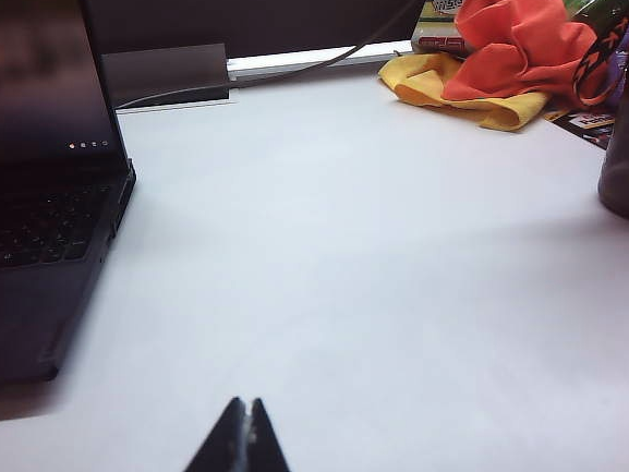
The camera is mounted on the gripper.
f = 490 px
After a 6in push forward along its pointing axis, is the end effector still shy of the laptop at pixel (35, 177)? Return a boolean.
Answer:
true
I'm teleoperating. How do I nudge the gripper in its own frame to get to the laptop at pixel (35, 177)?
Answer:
23.1cm to the left / 13.2cm down / 33.7cm forward
